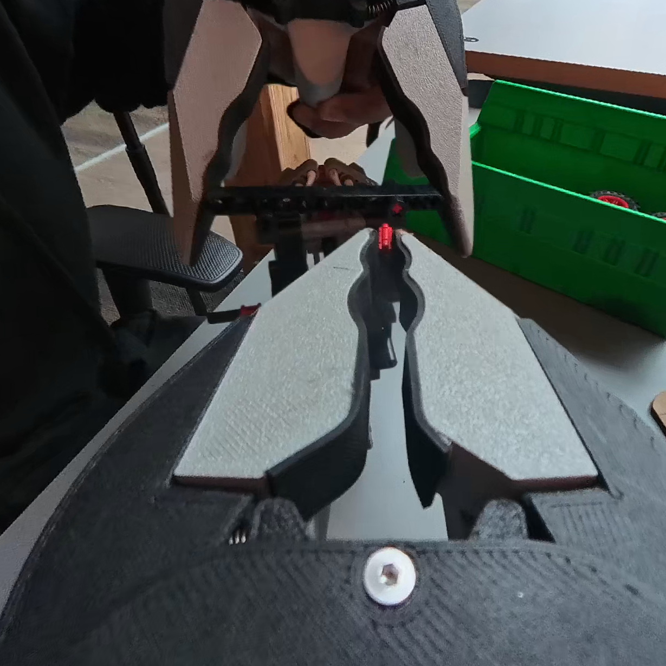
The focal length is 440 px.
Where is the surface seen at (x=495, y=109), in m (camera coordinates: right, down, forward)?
(0.199, -0.275, 0.477)

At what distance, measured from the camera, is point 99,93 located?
0.374 m

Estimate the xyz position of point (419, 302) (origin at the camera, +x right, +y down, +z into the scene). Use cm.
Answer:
(2.1, -0.8, 9.9)

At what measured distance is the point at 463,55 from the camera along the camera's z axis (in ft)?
0.516

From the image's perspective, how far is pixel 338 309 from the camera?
0.324ft

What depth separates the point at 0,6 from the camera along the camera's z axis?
262 mm

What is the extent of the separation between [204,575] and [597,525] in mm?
50

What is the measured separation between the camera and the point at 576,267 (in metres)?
0.333

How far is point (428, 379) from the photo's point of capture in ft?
0.265

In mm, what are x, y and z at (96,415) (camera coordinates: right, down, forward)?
(-167, 54, 354)

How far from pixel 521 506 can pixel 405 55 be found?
6.46 inches

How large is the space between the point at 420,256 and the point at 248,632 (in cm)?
8.7

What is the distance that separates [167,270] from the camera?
479 millimetres

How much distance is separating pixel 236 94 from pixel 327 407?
0.132 m

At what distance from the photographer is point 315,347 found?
0.294 ft

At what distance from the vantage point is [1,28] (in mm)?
266
